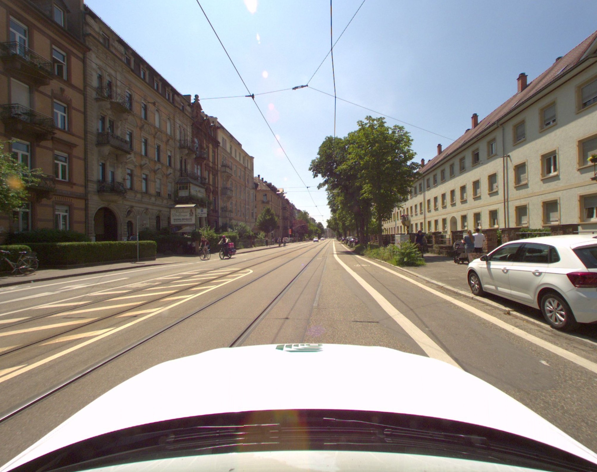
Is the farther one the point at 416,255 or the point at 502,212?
the point at 502,212

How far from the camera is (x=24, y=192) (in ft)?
42.9

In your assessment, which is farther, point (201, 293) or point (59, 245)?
point (59, 245)

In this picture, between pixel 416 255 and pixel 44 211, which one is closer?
pixel 416 255

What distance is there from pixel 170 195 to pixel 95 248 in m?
18.9

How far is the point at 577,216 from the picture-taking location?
1617 cm

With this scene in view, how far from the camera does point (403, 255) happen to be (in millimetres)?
14306

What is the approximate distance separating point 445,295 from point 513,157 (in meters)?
20.1

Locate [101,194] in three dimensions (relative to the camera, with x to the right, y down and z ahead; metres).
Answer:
(-15.52, -3.23, 22.36)

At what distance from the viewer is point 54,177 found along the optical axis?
62.9 feet

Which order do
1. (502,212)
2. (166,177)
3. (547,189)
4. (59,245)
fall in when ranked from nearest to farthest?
1. (59,245)
2. (547,189)
3. (502,212)
4. (166,177)

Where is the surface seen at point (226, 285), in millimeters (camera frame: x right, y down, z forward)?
(-2344, 1578, 9238)

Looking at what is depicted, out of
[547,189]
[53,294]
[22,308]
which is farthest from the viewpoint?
[547,189]

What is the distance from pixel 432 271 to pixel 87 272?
15041 millimetres

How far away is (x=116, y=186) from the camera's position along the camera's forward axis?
79.9ft

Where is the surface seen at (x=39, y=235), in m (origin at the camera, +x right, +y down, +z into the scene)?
(-15.60, 0.00, 17.05)

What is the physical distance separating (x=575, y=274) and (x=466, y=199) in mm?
28417

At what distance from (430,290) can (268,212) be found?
63449mm

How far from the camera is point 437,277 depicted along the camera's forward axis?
33.2ft

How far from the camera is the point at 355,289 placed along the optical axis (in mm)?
8035

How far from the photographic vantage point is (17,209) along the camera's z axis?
1156cm

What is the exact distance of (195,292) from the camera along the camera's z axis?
26.7ft

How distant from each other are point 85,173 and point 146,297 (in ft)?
64.4
